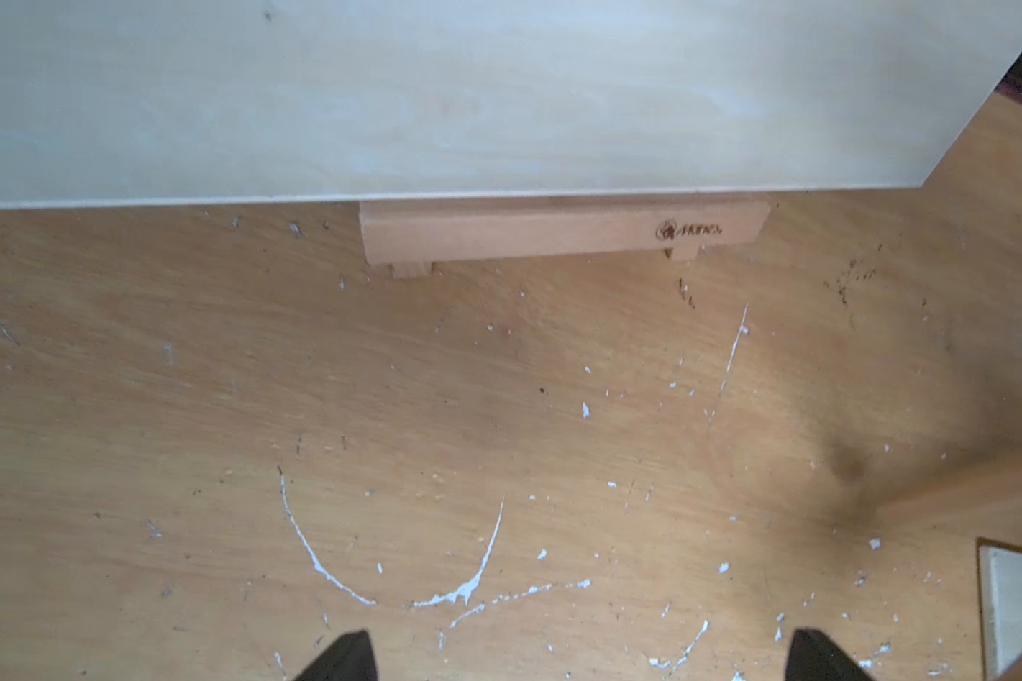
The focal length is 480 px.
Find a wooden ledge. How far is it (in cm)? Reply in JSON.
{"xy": [557, 231], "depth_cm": 21.4}
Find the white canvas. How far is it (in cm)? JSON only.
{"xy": [461, 66], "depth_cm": 17.0}
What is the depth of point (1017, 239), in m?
0.39
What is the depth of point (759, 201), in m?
0.24
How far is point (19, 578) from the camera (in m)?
0.18
